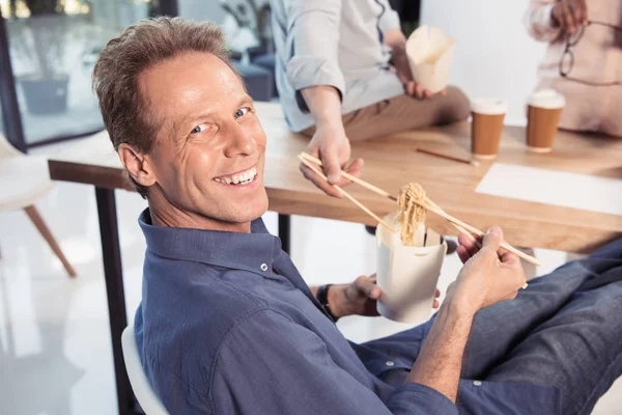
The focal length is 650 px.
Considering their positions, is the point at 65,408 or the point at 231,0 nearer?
the point at 65,408

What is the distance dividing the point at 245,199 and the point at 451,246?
74.1 inches

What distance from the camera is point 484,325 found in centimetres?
141

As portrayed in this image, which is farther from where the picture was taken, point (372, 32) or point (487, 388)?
point (372, 32)

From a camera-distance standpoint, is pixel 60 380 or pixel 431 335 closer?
pixel 431 335

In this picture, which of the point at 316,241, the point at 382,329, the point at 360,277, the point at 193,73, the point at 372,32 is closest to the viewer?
the point at 193,73

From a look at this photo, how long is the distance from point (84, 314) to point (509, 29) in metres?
3.46

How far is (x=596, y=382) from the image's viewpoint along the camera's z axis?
4.15 feet

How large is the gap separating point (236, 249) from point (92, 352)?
1536 mm

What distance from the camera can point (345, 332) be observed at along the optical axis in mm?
2467

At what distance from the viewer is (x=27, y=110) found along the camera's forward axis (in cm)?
466

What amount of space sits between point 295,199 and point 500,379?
61 cm

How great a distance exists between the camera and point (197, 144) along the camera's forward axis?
1.07 meters

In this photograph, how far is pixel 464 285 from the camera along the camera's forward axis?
1.08 metres

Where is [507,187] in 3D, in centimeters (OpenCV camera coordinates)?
(46, -5, 153)

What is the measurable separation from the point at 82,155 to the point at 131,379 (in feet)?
3.19

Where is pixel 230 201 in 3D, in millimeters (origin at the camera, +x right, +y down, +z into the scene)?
(-137, -10, 1110)

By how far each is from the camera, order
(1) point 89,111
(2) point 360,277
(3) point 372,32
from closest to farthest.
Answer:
(2) point 360,277, (3) point 372,32, (1) point 89,111

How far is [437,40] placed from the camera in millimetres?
1963

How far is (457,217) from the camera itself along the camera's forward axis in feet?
4.60

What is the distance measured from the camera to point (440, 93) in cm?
199

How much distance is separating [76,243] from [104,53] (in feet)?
7.68

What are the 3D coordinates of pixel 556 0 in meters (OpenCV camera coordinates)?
(0.73, -0.62, 1.95)
